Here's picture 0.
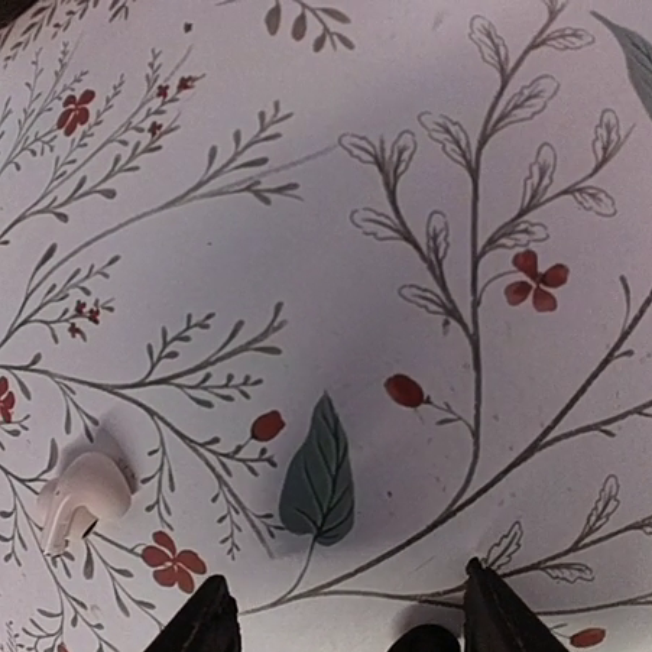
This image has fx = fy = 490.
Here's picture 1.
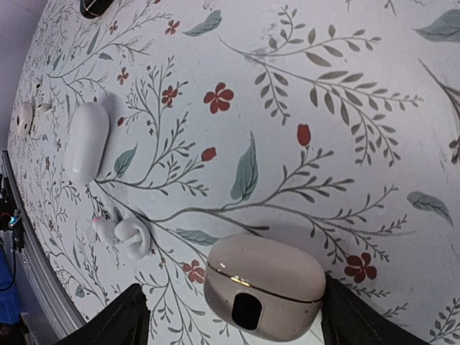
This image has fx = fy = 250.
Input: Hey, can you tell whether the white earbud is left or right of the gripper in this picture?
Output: left
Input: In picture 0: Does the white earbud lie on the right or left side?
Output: left
